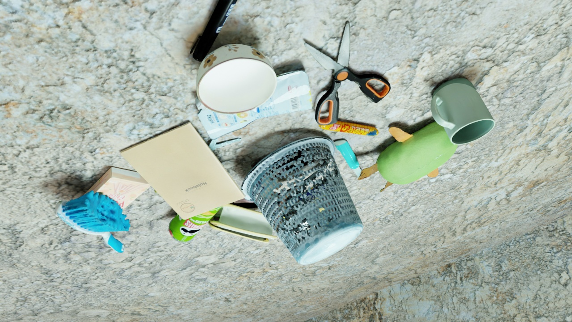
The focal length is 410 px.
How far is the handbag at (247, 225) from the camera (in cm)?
103.1
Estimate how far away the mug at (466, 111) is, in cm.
77.8
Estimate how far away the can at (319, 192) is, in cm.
107.6
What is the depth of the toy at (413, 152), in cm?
93.9
